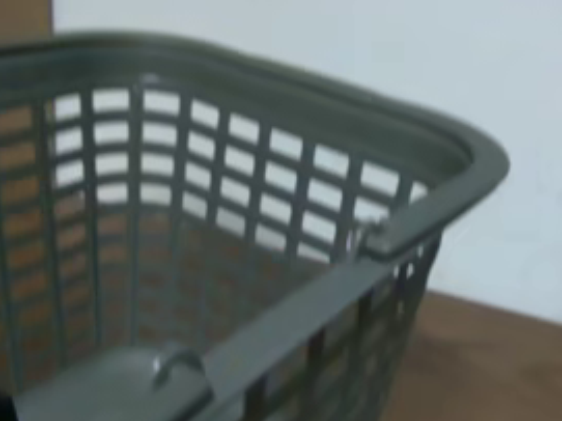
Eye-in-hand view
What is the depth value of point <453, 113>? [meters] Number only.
0.665
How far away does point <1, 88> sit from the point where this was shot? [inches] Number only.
16.1
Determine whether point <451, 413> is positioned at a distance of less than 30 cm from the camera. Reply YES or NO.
NO.
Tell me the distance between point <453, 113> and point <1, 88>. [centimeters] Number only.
42.4
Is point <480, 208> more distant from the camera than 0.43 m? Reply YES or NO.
YES.
